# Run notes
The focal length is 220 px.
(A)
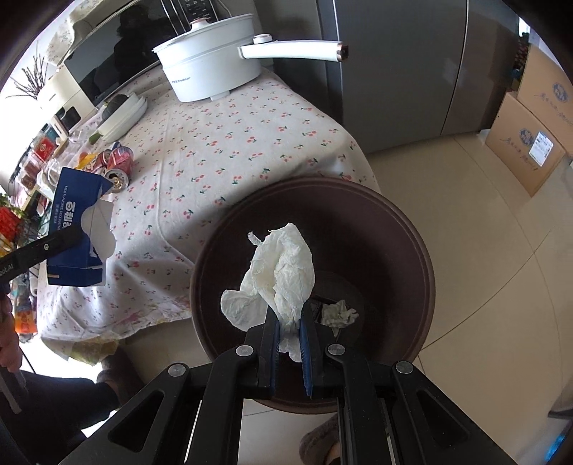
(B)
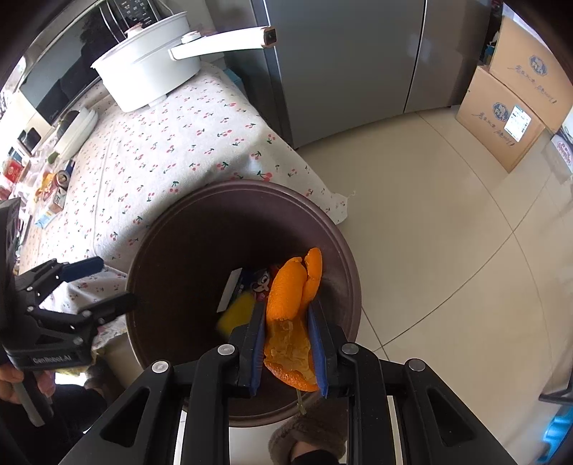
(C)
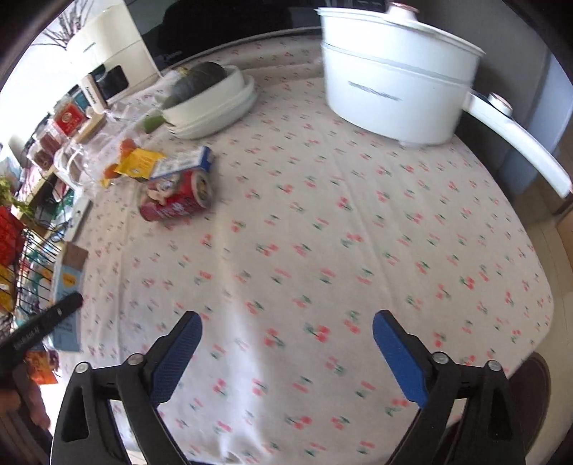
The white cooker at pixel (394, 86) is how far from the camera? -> Approx. 6.8 inches.
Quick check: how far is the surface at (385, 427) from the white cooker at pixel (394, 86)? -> Approx. 12.8 inches.
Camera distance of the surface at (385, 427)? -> Approx. 4.6 inches.
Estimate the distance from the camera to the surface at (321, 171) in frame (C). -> Approx. 9.3 inches.
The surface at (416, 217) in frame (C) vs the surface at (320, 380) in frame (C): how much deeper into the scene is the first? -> Approx. 2.1 inches.
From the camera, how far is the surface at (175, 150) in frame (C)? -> Approx. 12.1 inches.
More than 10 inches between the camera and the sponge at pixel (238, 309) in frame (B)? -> Yep.
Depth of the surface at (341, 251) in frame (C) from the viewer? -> Approx. 7.5 inches.
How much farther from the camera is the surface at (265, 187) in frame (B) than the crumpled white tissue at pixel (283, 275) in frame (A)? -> 4.8 inches.
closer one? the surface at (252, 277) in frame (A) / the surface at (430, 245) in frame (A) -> The surface at (252, 277) in frame (A).
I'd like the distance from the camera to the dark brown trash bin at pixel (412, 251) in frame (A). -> Approx. 8.3 inches.
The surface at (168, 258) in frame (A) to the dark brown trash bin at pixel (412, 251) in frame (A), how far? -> Approx. 11.6 inches.
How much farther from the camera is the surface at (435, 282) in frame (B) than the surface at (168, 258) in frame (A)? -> 6.8 inches.
